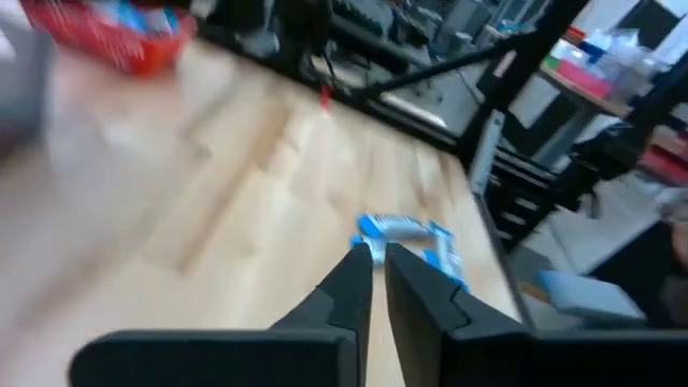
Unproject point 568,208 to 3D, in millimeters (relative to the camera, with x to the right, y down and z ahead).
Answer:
(448, 23, 701)

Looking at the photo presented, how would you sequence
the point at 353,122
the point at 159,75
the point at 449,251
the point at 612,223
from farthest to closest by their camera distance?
the point at 612,223
the point at 353,122
the point at 159,75
the point at 449,251

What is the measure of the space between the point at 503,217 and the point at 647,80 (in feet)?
5.253

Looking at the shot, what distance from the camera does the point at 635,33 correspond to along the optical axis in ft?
6.851

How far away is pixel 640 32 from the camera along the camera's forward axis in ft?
7.068

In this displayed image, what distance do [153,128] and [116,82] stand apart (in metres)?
0.091

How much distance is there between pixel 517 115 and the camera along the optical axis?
385.9 centimetres

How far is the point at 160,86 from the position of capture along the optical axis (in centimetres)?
41.9

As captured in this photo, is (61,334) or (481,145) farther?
(481,145)

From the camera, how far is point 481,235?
46.7 cm

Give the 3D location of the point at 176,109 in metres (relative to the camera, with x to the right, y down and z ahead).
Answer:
(-0.196, -0.101, 0.398)

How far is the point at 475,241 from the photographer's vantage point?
1.480 feet

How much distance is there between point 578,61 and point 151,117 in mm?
2126

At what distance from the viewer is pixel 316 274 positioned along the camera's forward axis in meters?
0.297

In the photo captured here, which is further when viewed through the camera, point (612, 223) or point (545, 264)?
point (612, 223)

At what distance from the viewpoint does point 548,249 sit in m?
2.557

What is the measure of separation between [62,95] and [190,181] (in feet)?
0.523
